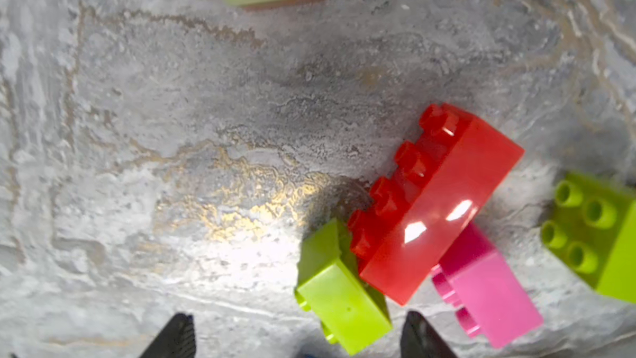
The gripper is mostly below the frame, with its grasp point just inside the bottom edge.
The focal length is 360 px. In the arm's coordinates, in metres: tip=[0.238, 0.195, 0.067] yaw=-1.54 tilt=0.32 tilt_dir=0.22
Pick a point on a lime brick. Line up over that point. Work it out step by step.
Lime brick: pixel (343, 294)
Going straight down, the gripper lands at: (308, 270)
Gap right in the picture ≈ 0.012 m
Gap up in the picture ≈ -0.006 m
Picture right, in the arm's axes = (cos(yaw), sin(yaw)) = (cos(-1.54), sin(-1.54)) = (0.031, -1.000)
Picture up, in the arm's axes = (-sin(yaw), cos(yaw)) = (1.000, 0.031)
Move = gap right × picture right + gap up × picture up = 0.012 × (0.031, -1.000) + (-0.006) × (1.000, 0.031) = (-0.006, -0.012) m
Goal = tip + move = (0.238, 0.195) + (-0.006, -0.012) = (0.232, 0.183) m
Length of the move = √((-0.006)² + (-0.012)²) = 0.013 m
Lined up already (within 0.02 m)? 0.013 < 0.02, so yes
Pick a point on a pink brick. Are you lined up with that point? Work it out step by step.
Pink brick: pixel (490, 294)
Going straight down, the gripper lands at: (308, 270)
Gap right in the picture ≈ 0.062 m
Gap up in the picture ≈ -0.004 m
Picture right, in the arm's axes = (cos(yaw), sin(yaw)) = (cos(-1.54), sin(-1.54)) = (0.031, -1.000)
Picture up, in the arm's axes = (-sin(yaw), cos(yaw)) = (1.000, 0.031)
Move = gap right × picture right + gap up × picture up = 0.062 × (0.031, -1.000) + (-0.004) × (1.000, 0.031) = (-0.002, -0.062) m
Goal = tip + move = (0.238, 0.195) + (-0.002, -0.062) = (0.236, 0.133) m
Length of the move = √((-0.002)² + (-0.062)²) = 0.062 m
Lined up (within 0.02 m)? 0.062 ≥ 0.02, so no
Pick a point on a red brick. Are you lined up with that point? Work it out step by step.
Red brick: pixel (429, 216)
Going straight down, the gripper lands at: (308, 270)
Gap right in the picture ≈ 0.040 m
Gap up in the picture ≈ 0.022 m
Picture right, in the arm's axes = (cos(yaw), sin(yaw)) = (cos(-1.54), sin(-1.54)) = (0.031, -1.000)
Picture up, in the arm's axes = (-sin(yaw), cos(yaw)) = (1.000, 0.031)
Move = gap right × picture right + gap up × picture up = 0.040 × (0.031, -1.000) + 0.022 × (1.000, 0.031) = (0.023, -0.039) m
Goal = tip + move = (0.238, 0.195) + (0.023, -0.039) = (0.261, 0.156) m
Length of the move = √(0.023² + (-0.039)²) = 0.045 m
Lined up (within 0.02 m)? 0.045 ≥ 0.02, so no
